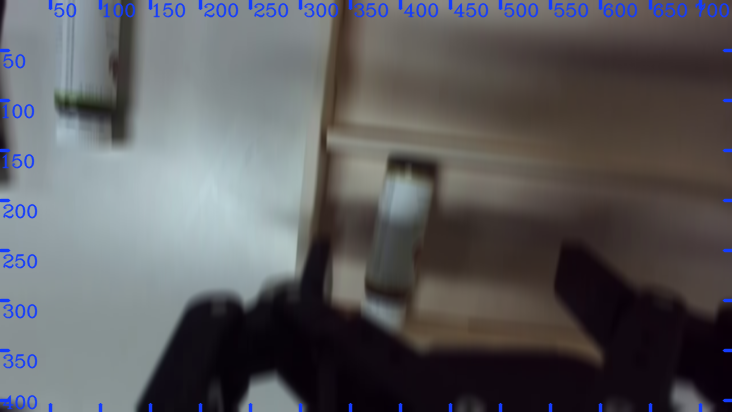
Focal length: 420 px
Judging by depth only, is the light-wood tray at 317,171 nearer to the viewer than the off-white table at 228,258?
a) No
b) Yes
b

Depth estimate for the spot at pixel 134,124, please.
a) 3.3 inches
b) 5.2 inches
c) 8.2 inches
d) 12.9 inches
c

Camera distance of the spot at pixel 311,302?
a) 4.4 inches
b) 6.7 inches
a

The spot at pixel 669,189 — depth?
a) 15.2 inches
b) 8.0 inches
b

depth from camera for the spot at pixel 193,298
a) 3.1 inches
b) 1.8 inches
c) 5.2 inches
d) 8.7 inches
d

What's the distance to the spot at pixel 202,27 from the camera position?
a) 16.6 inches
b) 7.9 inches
b

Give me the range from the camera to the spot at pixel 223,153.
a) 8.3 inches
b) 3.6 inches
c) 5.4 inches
a

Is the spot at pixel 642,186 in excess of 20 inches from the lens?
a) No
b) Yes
a

